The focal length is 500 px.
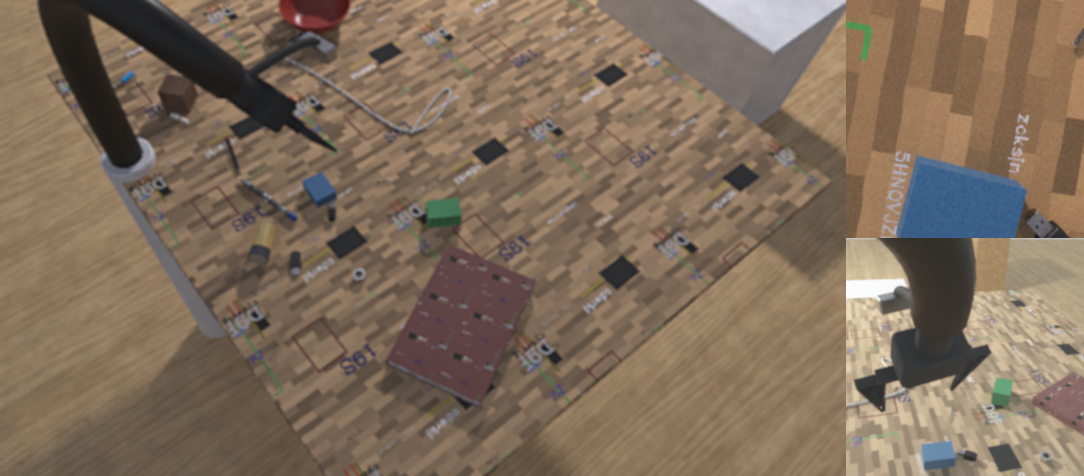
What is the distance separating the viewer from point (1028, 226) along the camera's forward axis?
0.867 ft

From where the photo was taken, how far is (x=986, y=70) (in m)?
0.252

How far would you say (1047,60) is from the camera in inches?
10.10

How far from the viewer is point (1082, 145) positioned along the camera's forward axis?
264mm
